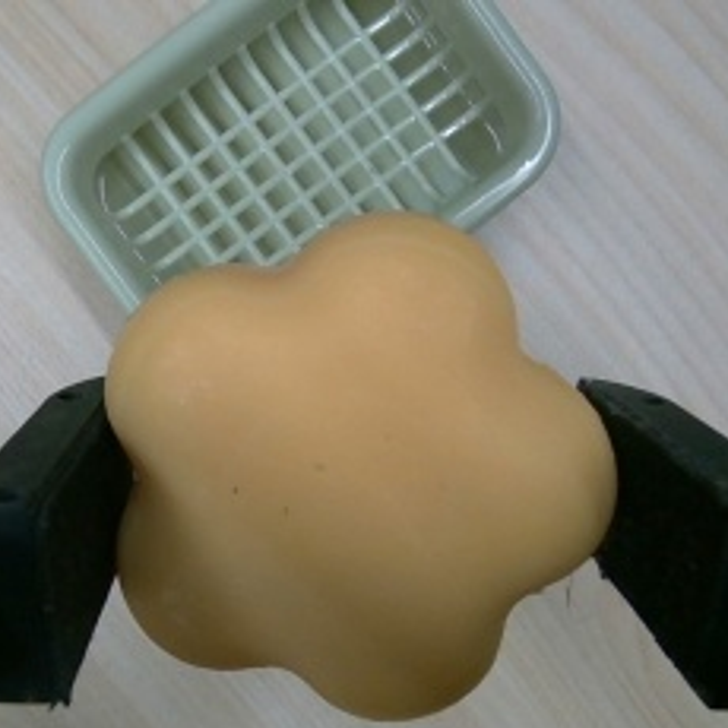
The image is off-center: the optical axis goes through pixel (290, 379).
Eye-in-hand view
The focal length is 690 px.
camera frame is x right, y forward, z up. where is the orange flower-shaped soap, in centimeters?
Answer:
[0.8, 6.8, -0.8]
